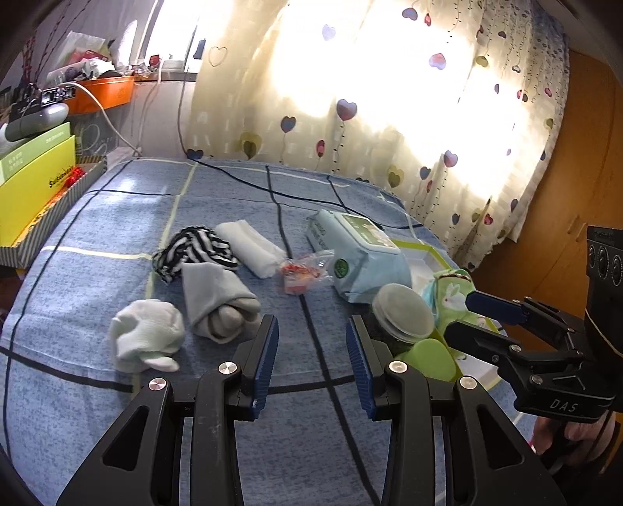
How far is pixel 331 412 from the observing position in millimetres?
175

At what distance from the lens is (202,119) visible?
45.1 centimetres

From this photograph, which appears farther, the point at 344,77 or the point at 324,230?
the point at 344,77

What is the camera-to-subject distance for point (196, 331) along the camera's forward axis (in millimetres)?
185

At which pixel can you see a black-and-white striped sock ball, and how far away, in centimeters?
[194, 249], 20.3 centimeters

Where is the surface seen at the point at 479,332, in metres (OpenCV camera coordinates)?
(0.101, 0.042, 0.112)

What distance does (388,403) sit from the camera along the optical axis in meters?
0.065

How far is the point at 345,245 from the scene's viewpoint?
0.285 m

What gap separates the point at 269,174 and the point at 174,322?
0.431 meters

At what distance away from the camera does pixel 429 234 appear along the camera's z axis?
531mm

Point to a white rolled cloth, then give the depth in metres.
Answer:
(251, 247), 0.274 metres

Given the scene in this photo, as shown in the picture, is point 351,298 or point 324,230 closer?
point 351,298

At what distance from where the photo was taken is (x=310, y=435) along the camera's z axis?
154 millimetres

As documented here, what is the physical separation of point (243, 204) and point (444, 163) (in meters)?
0.757

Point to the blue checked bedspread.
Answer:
[97, 218]

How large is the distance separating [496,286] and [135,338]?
49.08 inches

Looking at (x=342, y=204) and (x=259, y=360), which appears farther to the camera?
(x=342, y=204)

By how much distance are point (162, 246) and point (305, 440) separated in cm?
26.0

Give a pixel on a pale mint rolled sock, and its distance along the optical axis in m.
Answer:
(145,334), 0.134 m

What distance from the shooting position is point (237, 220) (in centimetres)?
34.7

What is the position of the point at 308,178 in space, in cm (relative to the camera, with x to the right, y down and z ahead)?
(-0.3, -20.4, 56.7)

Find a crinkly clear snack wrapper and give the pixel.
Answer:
(306, 268)
